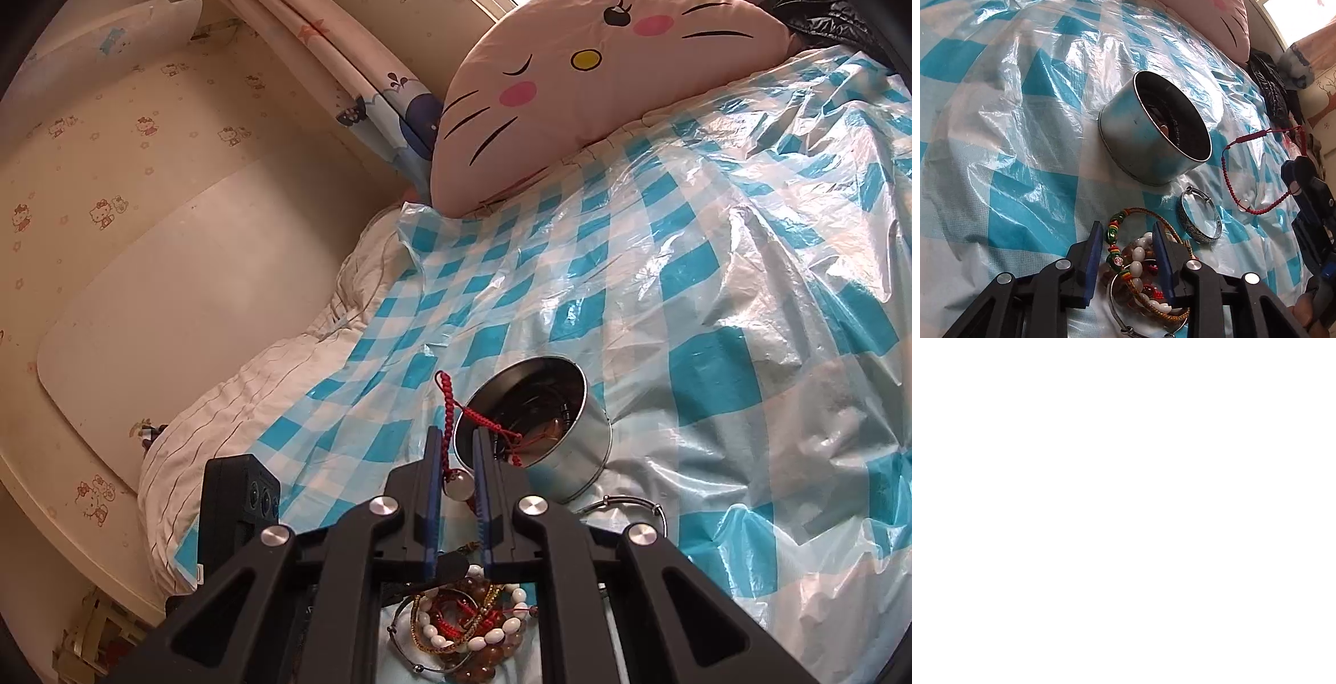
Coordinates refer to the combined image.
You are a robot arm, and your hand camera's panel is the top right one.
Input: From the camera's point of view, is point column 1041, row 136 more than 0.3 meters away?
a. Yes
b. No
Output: b. No
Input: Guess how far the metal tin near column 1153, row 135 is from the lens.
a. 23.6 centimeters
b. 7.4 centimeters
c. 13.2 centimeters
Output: c. 13.2 centimeters
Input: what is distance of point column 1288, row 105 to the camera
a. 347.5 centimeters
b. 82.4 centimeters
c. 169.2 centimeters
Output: b. 82.4 centimeters
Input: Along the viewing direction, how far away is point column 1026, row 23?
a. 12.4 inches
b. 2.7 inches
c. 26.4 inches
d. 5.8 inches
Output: d. 5.8 inches
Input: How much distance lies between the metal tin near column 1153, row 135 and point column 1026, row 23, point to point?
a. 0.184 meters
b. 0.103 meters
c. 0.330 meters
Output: a. 0.184 meters
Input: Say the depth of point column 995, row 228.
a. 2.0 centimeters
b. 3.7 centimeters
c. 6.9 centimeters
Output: c. 6.9 centimeters
